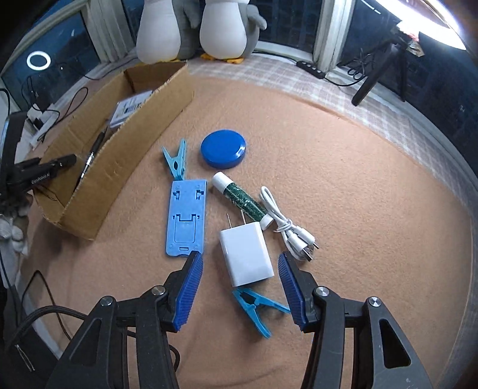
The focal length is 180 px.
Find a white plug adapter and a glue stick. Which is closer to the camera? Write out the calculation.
White plug adapter: at (243, 243), depth: about 14.3 cm
Glue stick: at (221, 181), depth: about 17.3 cm
Depths: 14.3 < 17.3
Answer: white plug adapter
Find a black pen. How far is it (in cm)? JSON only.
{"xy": [97, 145], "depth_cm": 20.3}
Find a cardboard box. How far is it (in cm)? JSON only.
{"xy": [113, 171], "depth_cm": 16.1}
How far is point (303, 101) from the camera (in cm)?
24.1
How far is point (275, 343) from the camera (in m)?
0.13
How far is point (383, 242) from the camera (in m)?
0.16
